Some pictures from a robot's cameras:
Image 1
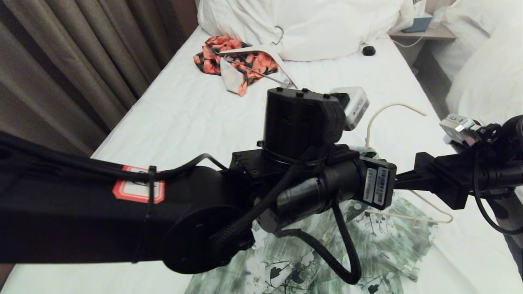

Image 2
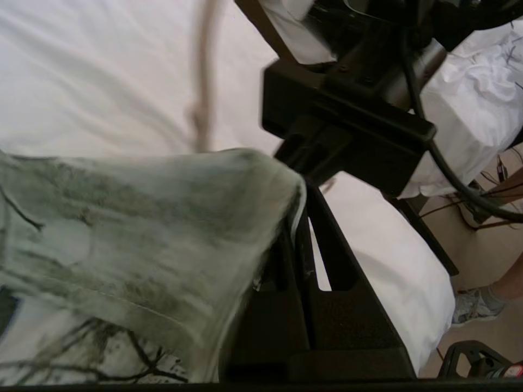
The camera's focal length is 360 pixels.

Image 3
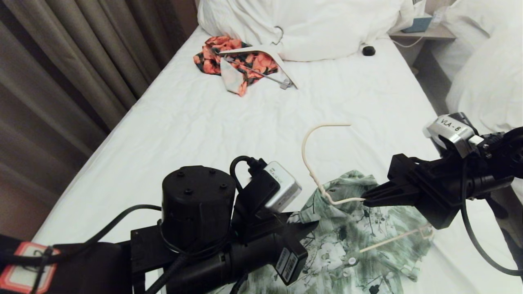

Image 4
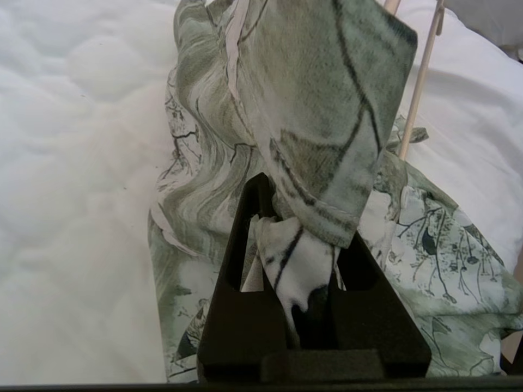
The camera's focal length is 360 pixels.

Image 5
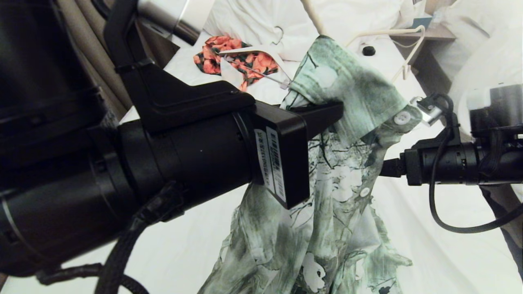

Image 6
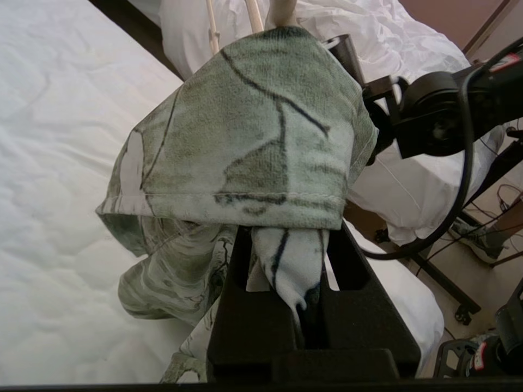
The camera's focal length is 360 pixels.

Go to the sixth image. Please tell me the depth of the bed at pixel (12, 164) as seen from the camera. 505 mm
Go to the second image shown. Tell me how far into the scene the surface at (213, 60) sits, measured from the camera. 458 mm
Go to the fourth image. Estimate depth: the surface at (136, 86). 314 mm
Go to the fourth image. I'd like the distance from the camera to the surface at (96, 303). 247 mm
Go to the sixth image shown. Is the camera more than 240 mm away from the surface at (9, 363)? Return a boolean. True
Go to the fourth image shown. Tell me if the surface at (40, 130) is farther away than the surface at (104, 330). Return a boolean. True
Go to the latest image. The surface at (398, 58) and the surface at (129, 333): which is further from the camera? The surface at (398, 58)
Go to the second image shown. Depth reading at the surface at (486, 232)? 1734 mm
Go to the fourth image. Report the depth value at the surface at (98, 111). 302 mm
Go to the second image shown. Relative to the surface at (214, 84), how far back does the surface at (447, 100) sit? 410 mm
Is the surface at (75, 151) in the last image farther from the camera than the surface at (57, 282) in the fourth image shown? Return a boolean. True
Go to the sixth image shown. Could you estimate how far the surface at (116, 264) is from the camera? 455 mm
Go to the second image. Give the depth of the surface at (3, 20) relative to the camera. 341 mm
